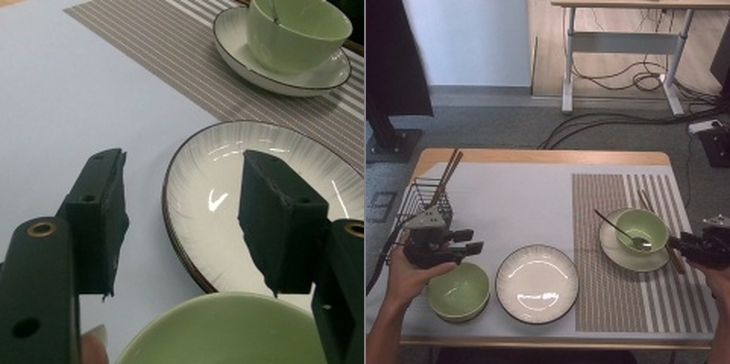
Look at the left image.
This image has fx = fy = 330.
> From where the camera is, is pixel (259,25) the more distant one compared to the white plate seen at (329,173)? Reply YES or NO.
YES
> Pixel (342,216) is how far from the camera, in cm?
approx. 28.5cm
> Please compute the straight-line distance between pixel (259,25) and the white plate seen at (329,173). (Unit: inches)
approx. 7.5in
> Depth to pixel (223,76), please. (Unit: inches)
approx. 15.8in
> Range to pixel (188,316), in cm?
approx. 14.0cm
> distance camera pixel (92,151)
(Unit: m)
approx. 0.289m
